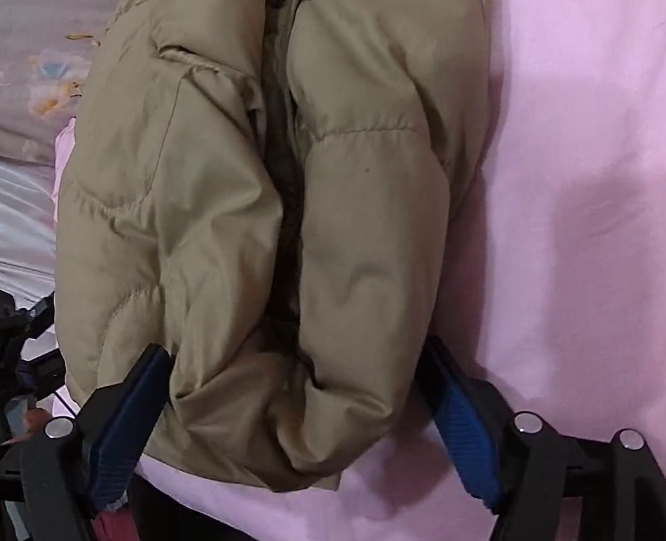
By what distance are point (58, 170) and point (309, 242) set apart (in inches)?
45.37

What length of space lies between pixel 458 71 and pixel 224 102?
65mm

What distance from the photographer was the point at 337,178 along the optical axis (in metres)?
0.10

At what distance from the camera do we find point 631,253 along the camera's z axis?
0.264ft

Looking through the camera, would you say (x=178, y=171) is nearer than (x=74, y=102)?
Yes

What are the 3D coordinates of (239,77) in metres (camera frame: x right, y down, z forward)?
(-0.025, -0.053, 0.098)

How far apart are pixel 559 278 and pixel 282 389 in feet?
0.26

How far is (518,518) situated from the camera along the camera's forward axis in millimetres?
52

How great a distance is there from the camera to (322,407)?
9.5 cm

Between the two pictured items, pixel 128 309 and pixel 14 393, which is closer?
pixel 128 309

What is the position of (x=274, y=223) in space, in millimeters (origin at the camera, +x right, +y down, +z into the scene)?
(-14, -12, 98)

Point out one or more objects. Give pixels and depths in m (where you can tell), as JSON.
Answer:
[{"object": "jacket", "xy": [280, 155]}, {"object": "pink sheet", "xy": [615, 142], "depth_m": 0.085}]

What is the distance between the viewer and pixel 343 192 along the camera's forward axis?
0.10 m

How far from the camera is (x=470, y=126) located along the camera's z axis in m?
0.11

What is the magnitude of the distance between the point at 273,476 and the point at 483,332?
74 mm

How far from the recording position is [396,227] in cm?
9.0

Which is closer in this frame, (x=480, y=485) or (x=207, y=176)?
(x=480, y=485)

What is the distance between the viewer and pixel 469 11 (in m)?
0.10
